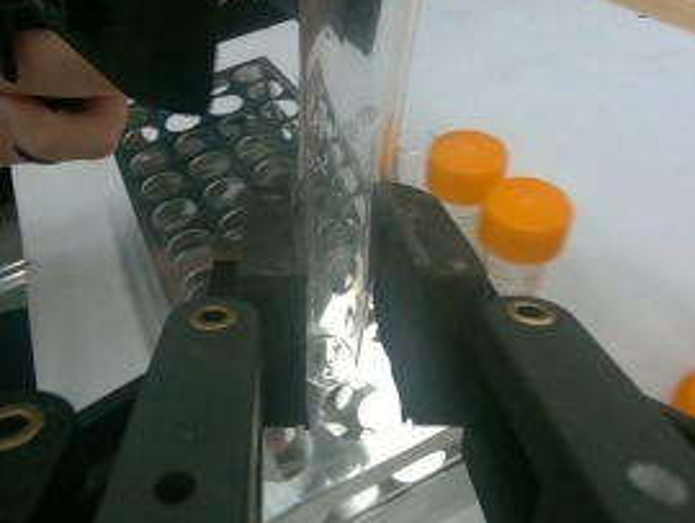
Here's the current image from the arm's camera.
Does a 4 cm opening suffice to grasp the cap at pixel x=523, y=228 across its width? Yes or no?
yes
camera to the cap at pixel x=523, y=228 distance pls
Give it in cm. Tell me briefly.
Looking through the camera, the cap at pixel x=523, y=228 is about 12.8 cm away.
